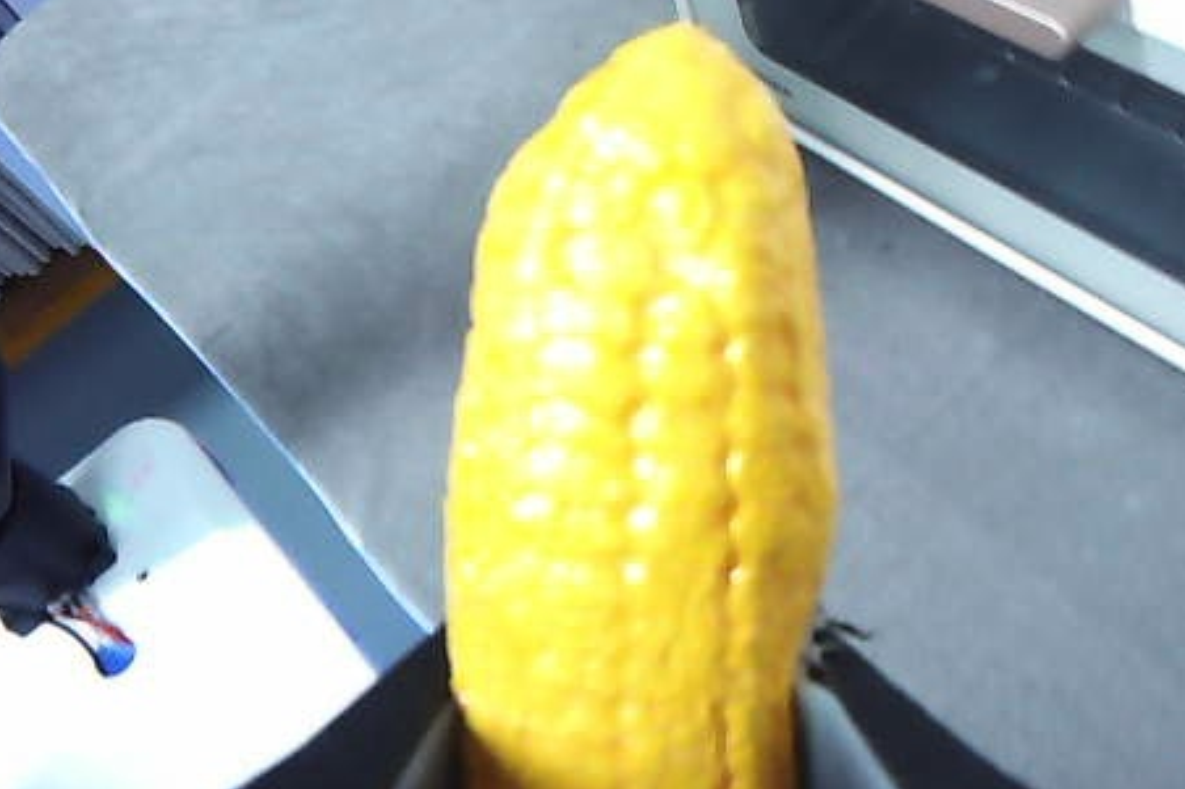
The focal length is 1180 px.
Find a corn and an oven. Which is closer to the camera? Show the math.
Corn: pixel (641, 549), depth: about 9.6 cm
Oven: pixel (1141, 132), depth: about 35.6 cm
Compare the depths: 9.6 < 35.6
Closer to the camera: corn
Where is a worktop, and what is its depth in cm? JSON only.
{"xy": [1036, 577], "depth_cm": 43.6}
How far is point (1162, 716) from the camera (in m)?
0.404
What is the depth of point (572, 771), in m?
0.097
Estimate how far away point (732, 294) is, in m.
0.099
